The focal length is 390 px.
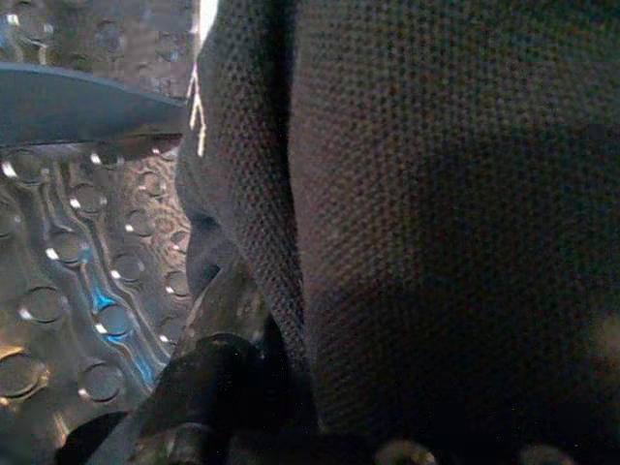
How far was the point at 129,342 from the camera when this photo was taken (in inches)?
10.83

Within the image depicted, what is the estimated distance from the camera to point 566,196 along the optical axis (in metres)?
0.05

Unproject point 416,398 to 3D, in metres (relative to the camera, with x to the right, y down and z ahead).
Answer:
(0.015, 0.025, 0.057)

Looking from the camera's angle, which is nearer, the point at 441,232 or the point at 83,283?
the point at 441,232

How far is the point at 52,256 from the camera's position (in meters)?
0.27

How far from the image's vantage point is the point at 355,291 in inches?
2.16

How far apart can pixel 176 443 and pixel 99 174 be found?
0.30m

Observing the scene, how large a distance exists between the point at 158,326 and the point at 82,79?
171mm

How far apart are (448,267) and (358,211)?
15 mm

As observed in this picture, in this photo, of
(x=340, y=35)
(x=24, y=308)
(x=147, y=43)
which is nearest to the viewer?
(x=340, y=35)

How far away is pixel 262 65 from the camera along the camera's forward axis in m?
0.06

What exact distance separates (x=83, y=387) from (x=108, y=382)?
1.4 cm

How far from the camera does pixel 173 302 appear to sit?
306 millimetres

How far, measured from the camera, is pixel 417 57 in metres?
0.05

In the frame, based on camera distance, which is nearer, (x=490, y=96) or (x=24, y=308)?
(x=490, y=96)

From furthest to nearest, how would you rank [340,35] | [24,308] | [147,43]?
[147,43] > [24,308] > [340,35]

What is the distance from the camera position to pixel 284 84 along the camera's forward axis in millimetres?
57

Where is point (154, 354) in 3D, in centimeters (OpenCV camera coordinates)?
(-11.0, 9.0, 28.0)

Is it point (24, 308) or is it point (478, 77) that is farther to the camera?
point (24, 308)

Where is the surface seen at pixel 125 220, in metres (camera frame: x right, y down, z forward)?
(-0.147, -0.005, 0.315)

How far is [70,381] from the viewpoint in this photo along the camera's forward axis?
241mm

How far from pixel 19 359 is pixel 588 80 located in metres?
0.29

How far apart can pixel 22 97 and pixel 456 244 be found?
10.30 inches
